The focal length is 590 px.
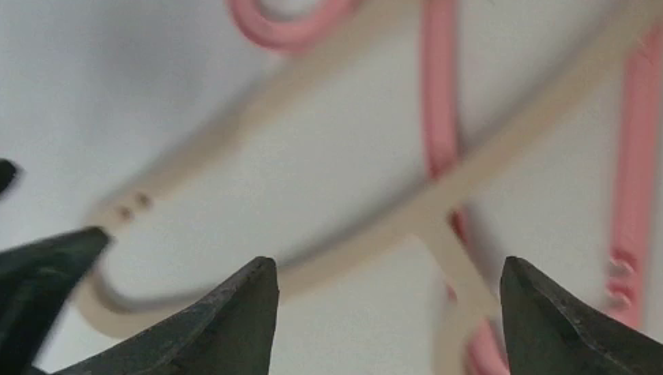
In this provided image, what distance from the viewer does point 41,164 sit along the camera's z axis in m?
0.39

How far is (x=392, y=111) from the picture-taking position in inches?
11.84

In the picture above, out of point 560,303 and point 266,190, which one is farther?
point 266,190

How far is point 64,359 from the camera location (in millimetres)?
374

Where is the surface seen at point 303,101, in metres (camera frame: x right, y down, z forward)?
(-0.014, -0.046, 0.320)

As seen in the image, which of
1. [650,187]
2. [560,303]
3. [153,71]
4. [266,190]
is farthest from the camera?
[153,71]

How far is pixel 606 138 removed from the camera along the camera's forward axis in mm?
259

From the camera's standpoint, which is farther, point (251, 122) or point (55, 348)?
point (55, 348)

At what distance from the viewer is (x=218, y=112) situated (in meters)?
0.34

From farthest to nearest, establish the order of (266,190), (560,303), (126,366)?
(266,190), (560,303), (126,366)

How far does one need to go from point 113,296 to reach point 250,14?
0.601 ft

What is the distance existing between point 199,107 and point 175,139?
24 mm

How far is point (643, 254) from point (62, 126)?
34.0cm

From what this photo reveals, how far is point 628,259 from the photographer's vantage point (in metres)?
0.25

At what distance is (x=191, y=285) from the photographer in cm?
34.2

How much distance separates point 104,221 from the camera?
0.37 m

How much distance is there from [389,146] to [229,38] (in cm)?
11.3

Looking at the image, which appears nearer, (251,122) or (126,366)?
(126,366)

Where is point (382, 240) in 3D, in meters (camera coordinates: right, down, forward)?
(0.027, 0.027, 0.298)

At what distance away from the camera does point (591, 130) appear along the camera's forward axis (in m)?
0.26

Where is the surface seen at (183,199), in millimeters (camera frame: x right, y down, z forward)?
(-83, 7, 346)

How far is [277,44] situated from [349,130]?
0.210ft
